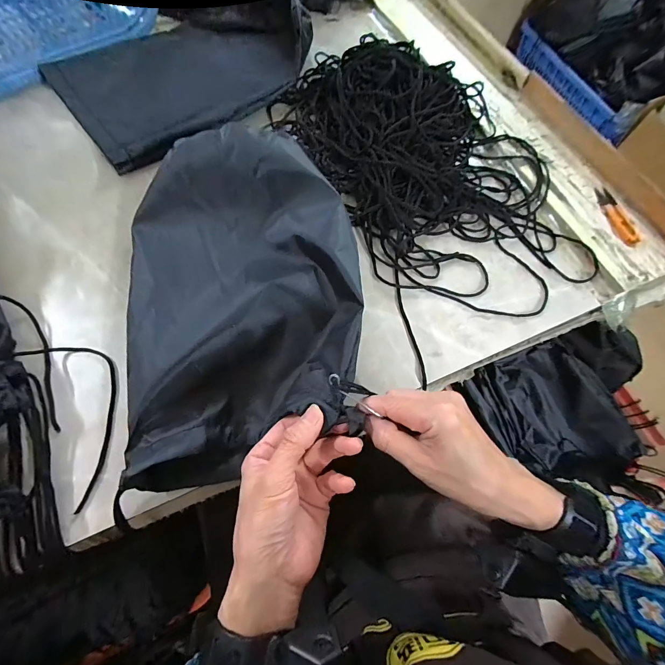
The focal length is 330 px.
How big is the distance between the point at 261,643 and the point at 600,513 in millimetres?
252

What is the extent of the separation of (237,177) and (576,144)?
501 millimetres

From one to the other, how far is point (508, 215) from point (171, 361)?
464mm

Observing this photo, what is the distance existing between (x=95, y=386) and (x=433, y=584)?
0.43m

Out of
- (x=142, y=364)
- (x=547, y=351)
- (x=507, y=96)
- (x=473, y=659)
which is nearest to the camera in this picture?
(x=473, y=659)

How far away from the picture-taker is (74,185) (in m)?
0.45

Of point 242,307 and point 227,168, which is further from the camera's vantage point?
point 227,168

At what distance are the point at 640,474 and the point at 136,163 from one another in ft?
4.05

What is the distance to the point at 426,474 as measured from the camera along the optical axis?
232 millimetres

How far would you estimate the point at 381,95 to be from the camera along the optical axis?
44.8 cm

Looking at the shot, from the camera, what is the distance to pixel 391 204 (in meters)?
0.42

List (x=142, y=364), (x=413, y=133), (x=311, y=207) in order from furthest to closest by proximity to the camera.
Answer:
(x=413, y=133), (x=311, y=207), (x=142, y=364)

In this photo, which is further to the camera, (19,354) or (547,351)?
(547,351)

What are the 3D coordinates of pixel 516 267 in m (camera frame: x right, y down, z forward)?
(0.241, -0.086, 0.428)

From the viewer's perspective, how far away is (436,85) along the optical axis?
0.45 meters

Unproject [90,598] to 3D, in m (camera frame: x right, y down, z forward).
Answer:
(-0.446, 0.490, 0.603)

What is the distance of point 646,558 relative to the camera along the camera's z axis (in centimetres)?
23.2

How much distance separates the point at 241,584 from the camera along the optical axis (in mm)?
207

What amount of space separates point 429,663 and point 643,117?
1440mm

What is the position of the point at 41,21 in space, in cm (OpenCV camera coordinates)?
(-51.8, -55.6, 58.3)

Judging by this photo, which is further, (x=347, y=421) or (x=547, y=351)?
(x=547, y=351)

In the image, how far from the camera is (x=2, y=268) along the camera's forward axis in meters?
0.40

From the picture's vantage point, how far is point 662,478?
76.5 cm
